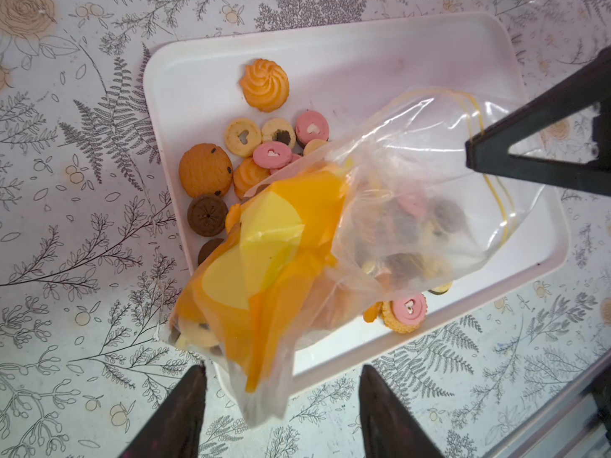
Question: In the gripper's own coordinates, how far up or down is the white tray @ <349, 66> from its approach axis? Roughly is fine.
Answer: 85 mm up

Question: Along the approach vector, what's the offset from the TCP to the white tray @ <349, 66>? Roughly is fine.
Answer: 233 mm

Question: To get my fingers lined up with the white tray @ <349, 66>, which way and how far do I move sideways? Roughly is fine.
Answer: 61 mm to the right

